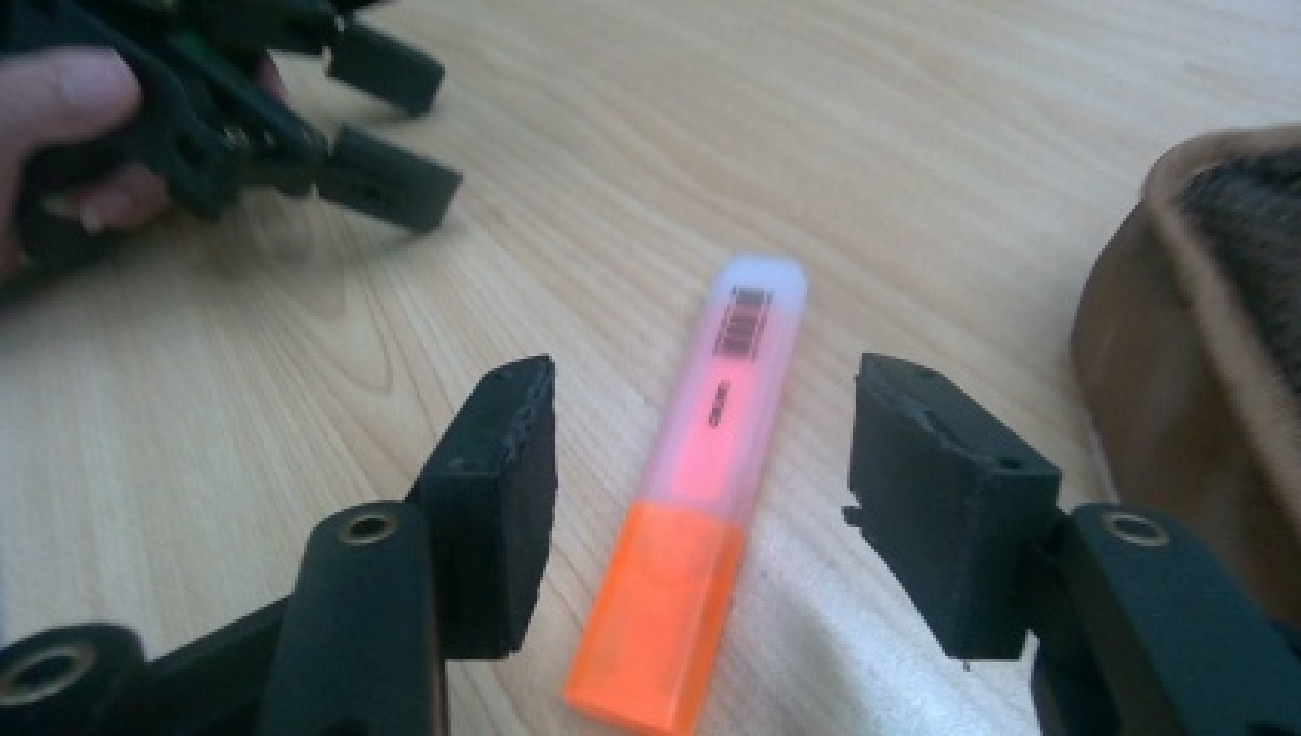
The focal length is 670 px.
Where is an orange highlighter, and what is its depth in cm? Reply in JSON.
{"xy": [642, 663], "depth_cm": 12.3}
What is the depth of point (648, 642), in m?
0.125
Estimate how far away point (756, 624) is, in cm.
13.5
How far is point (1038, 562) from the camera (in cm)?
6.9
